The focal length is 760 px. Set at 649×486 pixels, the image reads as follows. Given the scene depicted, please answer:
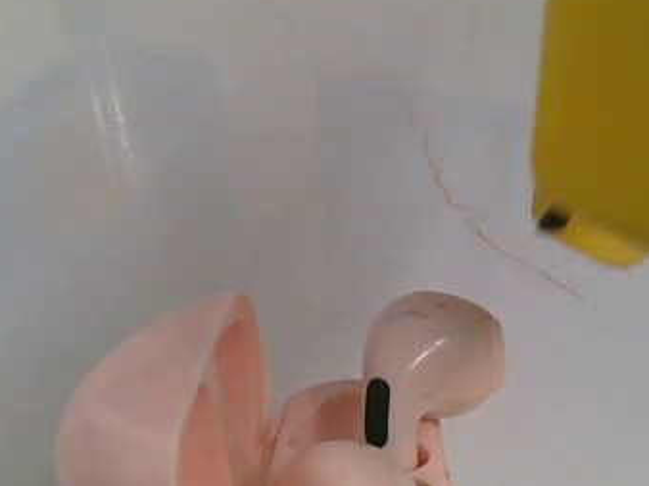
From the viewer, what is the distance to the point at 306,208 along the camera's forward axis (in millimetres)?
346

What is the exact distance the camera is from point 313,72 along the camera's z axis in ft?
1.48

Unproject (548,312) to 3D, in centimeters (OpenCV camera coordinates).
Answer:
(8.6, 2.7, 28.5)

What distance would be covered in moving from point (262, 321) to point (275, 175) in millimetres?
100

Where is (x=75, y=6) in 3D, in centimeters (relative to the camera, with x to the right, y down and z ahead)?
(-17.3, -16.3, 54.7)

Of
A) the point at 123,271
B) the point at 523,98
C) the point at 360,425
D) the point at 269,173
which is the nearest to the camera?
the point at 360,425

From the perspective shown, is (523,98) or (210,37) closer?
(523,98)

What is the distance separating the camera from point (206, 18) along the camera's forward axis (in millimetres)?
523

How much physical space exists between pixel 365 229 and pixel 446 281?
0.155 feet

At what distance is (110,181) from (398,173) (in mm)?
139

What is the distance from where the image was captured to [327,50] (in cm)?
47.5

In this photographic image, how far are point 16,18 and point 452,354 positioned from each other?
52.6cm

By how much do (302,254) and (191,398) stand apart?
0.820ft

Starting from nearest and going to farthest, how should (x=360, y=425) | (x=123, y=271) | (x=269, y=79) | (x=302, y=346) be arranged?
(x=360, y=425) < (x=302, y=346) < (x=123, y=271) < (x=269, y=79)

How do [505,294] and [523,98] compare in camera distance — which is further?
[523,98]

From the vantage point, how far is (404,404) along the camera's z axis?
8.4 cm

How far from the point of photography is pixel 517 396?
0.25 meters

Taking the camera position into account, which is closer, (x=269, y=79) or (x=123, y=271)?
(x=123, y=271)

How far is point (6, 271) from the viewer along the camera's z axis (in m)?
0.32

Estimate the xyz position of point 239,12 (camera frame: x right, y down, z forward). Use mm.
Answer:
(-57, -155, 526)

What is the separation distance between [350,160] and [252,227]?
6.8cm

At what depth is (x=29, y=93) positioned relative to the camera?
44.7cm

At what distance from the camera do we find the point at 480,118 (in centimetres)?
40.2
